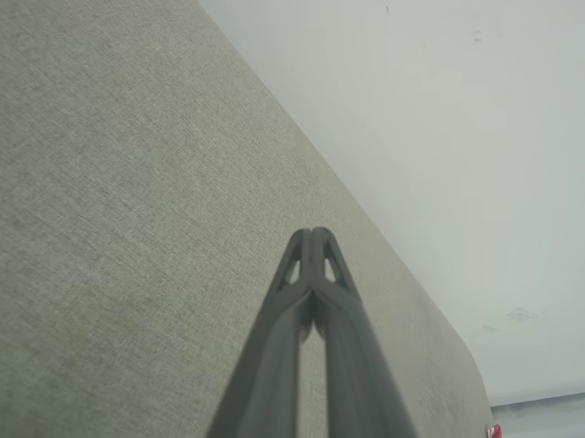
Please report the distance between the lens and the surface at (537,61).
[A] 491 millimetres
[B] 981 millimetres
[A]

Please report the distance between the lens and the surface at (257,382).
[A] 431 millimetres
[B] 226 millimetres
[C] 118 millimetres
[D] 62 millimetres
[D]

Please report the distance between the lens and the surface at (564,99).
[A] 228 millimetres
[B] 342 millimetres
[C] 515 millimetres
[C]

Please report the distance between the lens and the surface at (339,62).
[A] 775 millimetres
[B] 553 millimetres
[B]

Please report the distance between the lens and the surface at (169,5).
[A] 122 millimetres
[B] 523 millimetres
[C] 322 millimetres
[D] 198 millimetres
[C]

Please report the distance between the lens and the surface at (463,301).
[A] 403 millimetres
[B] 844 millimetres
[B]

